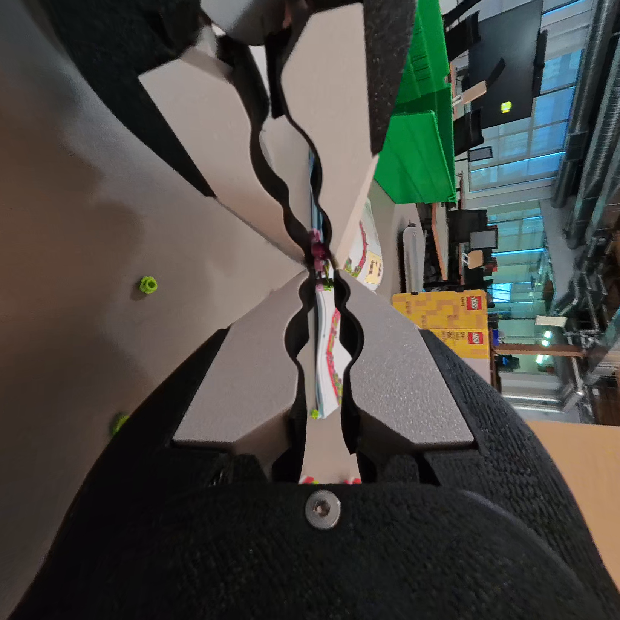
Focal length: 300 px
the spot at (467, 118) depth (from camera): 204.8 cm
measured depth of the spot at (151, 404): 7.6 cm
straight-line distance the spot at (151, 404) to the spot at (613, 127): 684.8 cm
3D distance between the spot at (152, 454) and the spot at (142, 449): 0.3 cm
depth at the spot at (311, 470): 26.5 cm
line length the spot at (311, 470) to the spot at (467, 118): 259.1 cm
